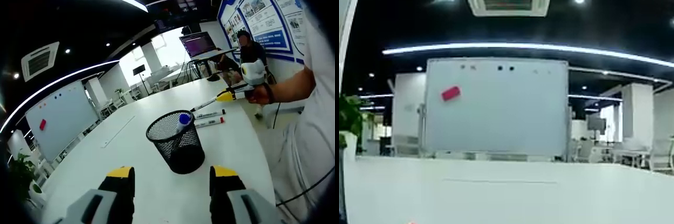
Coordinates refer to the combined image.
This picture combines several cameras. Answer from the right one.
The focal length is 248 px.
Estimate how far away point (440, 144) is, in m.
1.493
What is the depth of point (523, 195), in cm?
46.9
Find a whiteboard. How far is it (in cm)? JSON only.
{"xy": [490, 107], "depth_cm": 146.7}
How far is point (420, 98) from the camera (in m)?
5.067
